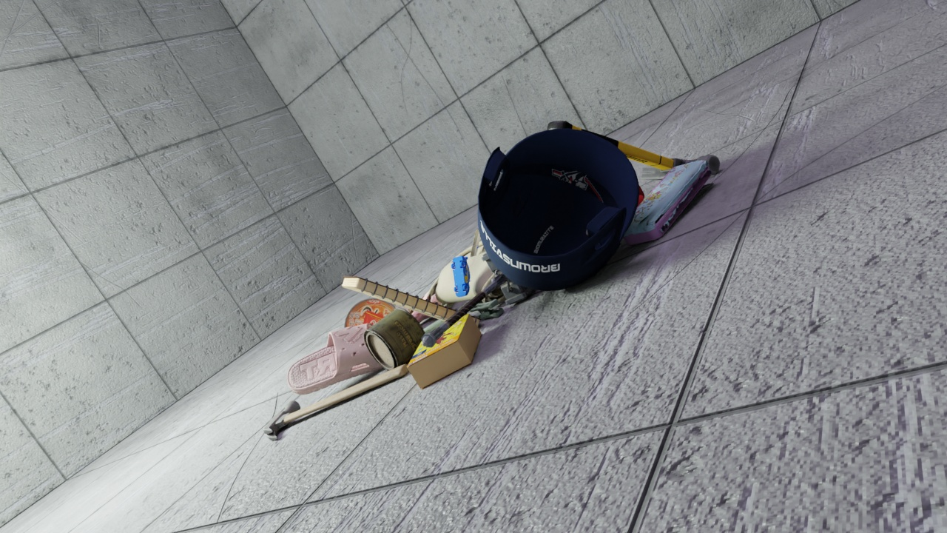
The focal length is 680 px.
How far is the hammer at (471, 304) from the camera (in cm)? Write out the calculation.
Edge pixels: (421, 342), (516, 284)
Real size parallel to the image plane ~ 17.2 cm
Size in pixels = sqrt((516 - 421)**2 + (342 - 284)**2) = 111 px
Distance from the camera = focal length * real size / size in pixels = 680 * 17.2 / 111 = 105.4 cm
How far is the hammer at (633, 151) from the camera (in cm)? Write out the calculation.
Edge pixels: (548, 129), (719, 168)
Real size parallel to the image plane ~ 31.6 cm
Size in pixels = sqrt((719 - 548)**2 + (168 - 129)**2) = 175 px
Distance from the camera = focal length * real size / size in pixels = 680 * 31.6 / 175 = 122.8 cm
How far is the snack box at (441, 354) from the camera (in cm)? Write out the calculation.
Edge pixels: (412, 376), (480, 330)
Real size parallel to the image plane ~ 12.7 cm
Size in pixels = sqrt((480 - 412)**2 + (376 - 330)**2) = 82 px
Distance from the camera = focal length * real size / size in pixels = 680 * 12.7 / 82 = 105.3 cm
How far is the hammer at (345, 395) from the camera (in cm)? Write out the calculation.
Edge pixels: (265, 433), (402, 365)
Real size parallel to the image plane ~ 27.4 cm
Size in pixels = sqrt((402 - 265)**2 + (433 - 365)**2) = 153 px
Distance from the camera = focal length * real size / size in pixels = 680 * 27.4 / 153 = 121.8 cm
